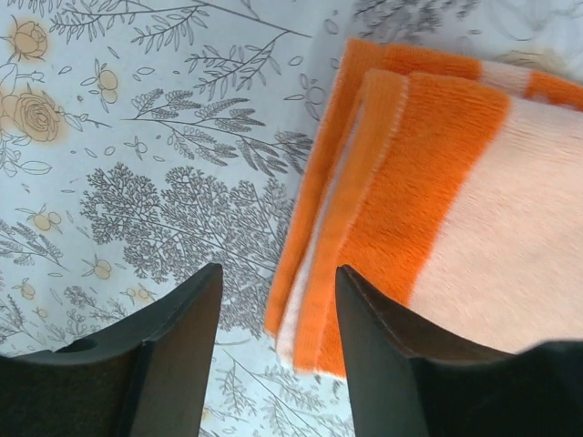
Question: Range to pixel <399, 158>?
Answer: 16.2 cm.

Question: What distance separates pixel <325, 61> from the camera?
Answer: 17.6 cm.

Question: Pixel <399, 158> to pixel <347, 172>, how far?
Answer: 2.2 cm.

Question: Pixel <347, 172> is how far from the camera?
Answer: 16.9 cm.

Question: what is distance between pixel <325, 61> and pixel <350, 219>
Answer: 7.2 cm.

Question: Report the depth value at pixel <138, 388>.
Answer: 6.6 cm.

